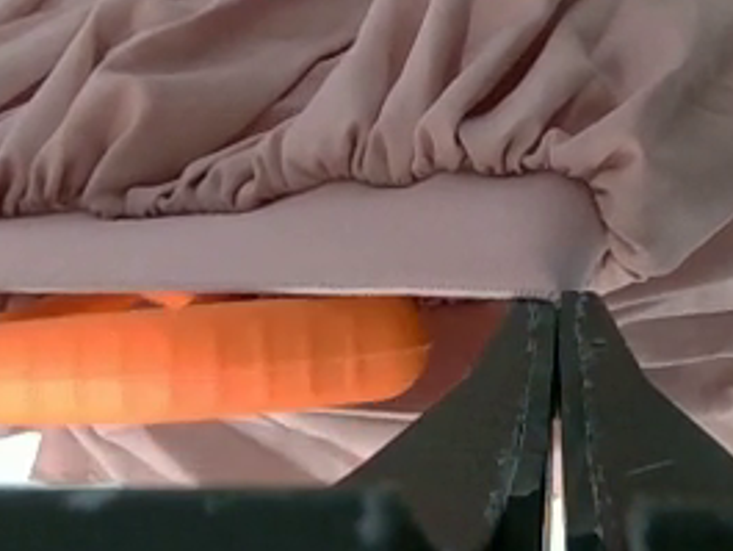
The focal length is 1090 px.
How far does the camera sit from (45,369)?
237mm

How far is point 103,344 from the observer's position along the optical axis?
232 mm

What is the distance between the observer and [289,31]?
332 mm

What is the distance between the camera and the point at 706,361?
29.8 centimetres

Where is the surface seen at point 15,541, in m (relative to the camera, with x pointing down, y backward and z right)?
(0.009, -0.042, -0.012)

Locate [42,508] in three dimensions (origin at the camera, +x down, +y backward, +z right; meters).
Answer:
(0.008, -0.042, -0.011)

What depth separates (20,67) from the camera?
0.350m

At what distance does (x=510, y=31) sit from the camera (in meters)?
0.264

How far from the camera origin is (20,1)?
393 mm

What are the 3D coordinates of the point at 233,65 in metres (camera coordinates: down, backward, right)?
(-0.061, -0.324, -0.037)

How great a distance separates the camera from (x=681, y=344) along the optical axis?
0.298m

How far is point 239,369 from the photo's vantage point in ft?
0.736
